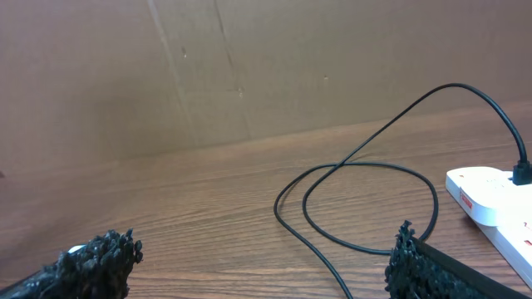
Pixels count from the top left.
Aligning the TCP with the black plug requires a shift to the right.
The remaining forward travel before the fingers are even with the black plug is 148 mm.
